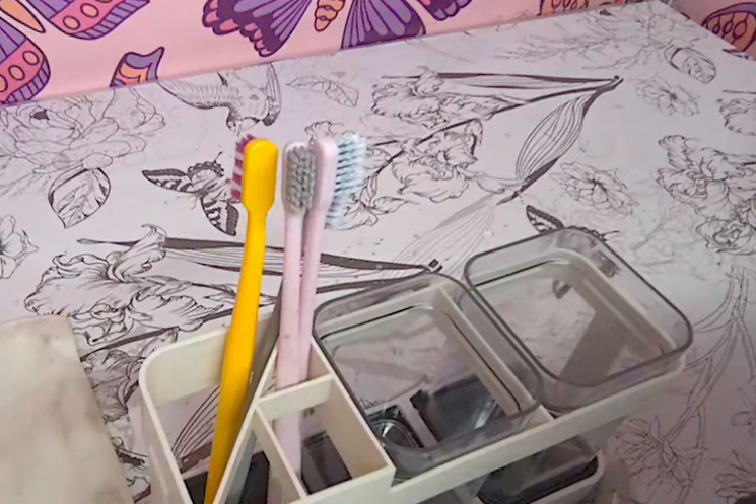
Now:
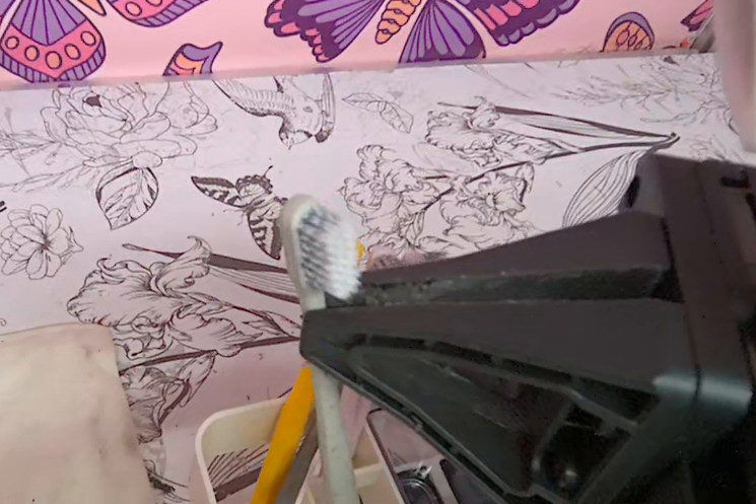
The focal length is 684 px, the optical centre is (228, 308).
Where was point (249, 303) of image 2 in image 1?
[208, 279]
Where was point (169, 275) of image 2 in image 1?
[126, 262]
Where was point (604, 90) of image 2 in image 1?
[544, 46]
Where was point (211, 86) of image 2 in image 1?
[157, 88]
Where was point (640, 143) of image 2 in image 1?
[585, 89]
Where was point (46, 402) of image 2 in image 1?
[6, 392]
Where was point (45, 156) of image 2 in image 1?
out of view
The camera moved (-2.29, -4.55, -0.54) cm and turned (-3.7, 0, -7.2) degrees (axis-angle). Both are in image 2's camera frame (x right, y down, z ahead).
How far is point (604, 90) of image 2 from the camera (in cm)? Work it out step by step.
Same point in image 1: (544, 46)
Lens distortion: small, but non-square pixels can throw off triangulation
Depth by eye: about 67.8 cm
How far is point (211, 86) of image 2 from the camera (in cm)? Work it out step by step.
Same point in image 1: (157, 88)
Lens distortion: small, but non-square pixels can throw off triangulation
Depth by eye: about 60.4 cm
